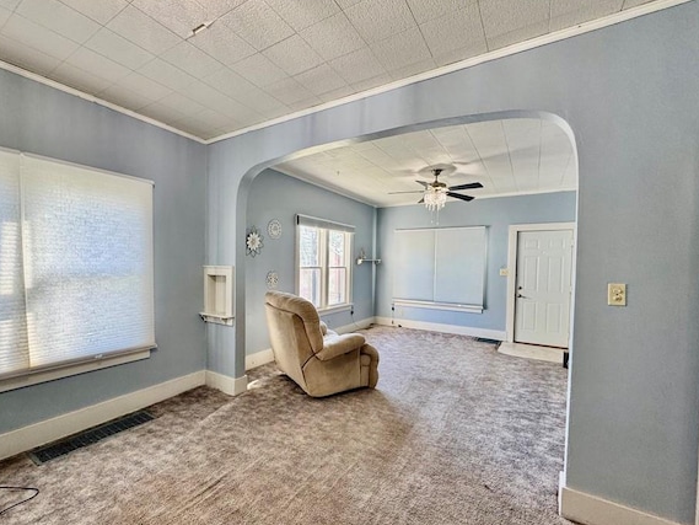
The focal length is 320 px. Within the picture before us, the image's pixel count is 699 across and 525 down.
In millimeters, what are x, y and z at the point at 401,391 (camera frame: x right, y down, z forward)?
(557, 1429, 3534)

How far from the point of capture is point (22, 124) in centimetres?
220

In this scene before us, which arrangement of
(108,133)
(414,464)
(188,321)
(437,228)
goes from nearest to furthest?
(414,464), (108,133), (188,321), (437,228)

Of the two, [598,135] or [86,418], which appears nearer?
[598,135]

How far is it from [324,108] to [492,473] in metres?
3.02

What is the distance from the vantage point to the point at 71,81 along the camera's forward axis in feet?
7.75

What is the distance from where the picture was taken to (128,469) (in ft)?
6.63

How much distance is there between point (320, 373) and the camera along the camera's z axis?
3.22 m

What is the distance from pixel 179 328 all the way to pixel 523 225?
5705 millimetres

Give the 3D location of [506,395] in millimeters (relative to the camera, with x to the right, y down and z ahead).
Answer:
(1696, 1451, 3548)

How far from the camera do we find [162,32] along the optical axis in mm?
1873

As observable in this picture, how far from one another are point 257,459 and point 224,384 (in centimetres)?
135

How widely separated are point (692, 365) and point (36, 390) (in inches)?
158

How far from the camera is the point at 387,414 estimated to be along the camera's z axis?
9.73 feet

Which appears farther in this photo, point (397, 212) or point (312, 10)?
point (397, 212)

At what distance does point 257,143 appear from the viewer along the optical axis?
315 centimetres

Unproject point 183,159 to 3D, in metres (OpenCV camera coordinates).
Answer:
(-1.73, -1.06, 3.30)

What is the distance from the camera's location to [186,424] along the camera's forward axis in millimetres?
2624

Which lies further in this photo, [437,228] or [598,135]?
[437,228]

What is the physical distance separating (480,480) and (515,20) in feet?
8.96

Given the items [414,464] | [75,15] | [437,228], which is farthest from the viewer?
[437,228]

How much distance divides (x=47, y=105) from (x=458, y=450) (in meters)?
4.03

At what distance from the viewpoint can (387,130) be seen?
2488 millimetres
